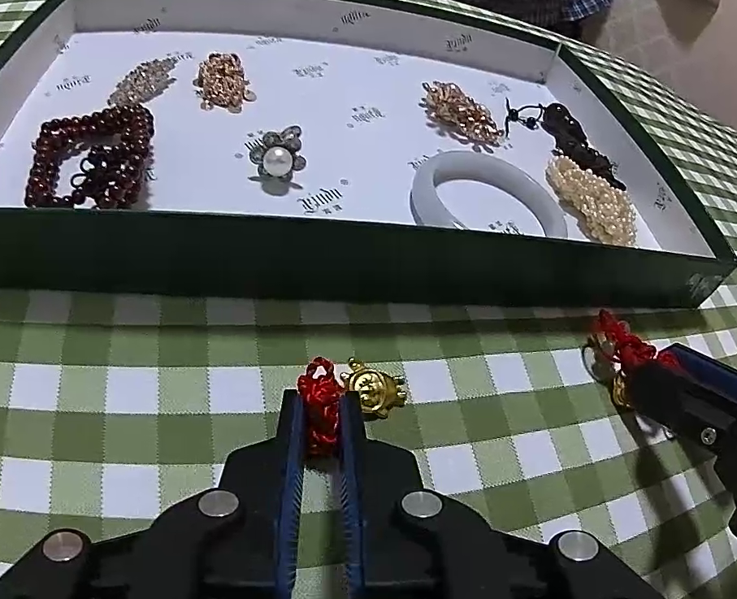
Please verify whether the lens is less than 20 centimeters from point (66, 430).
=> yes
Locate a small gold charm and estimate the distance from the camera (cm). (Use n/a if it's out of view.)
=> (375, 390), 13.6 centimeters
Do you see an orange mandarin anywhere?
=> no
In this picture, how far from the camera is point (684, 372)?
=> 14.2 centimeters
